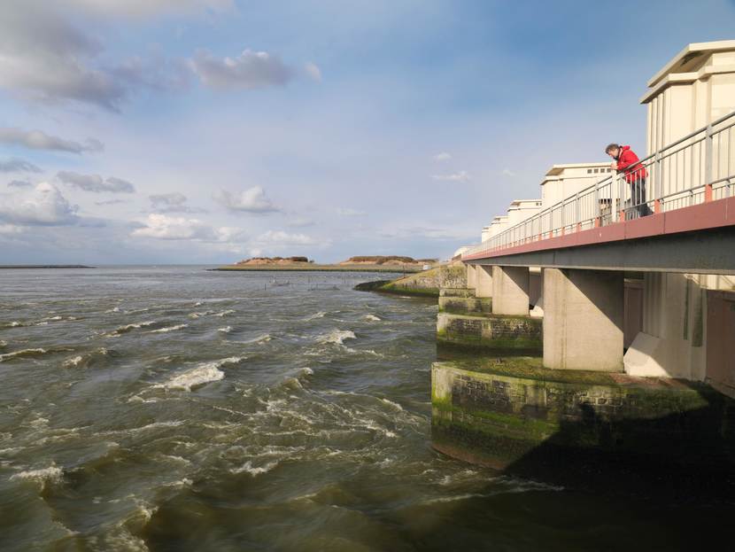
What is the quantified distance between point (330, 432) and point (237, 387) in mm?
5978

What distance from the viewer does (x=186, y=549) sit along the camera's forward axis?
8.41 meters

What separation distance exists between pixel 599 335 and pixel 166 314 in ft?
126

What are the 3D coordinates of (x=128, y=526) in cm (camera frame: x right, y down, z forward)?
(-464, 487, 901)

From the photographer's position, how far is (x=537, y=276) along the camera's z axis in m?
27.5

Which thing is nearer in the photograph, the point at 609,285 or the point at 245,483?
the point at 245,483

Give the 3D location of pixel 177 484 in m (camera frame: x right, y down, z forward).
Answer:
(-4.31, 4.72, 10.52)

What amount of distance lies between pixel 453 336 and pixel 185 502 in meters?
16.6

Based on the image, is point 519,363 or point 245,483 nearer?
point 245,483

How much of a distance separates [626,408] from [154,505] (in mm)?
10440

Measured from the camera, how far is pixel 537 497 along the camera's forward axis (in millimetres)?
10047

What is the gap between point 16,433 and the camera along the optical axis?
44.0 feet

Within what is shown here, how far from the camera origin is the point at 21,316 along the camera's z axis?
130 ft

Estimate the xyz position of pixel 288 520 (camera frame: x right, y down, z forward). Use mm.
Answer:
(-1597, 4924, 9336)

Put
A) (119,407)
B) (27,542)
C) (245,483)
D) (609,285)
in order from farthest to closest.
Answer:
(119,407) > (609,285) > (245,483) > (27,542)

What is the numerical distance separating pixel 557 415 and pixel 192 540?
817cm

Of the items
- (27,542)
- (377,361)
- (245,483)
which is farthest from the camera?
(377,361)

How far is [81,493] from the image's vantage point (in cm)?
1028

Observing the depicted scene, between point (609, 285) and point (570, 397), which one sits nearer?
point (570, 397)

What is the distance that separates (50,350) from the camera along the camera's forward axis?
24.8 meters

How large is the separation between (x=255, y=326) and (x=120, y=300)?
30022 millimetres

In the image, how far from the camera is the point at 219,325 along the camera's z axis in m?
34.9

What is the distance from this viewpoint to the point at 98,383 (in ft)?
61.1
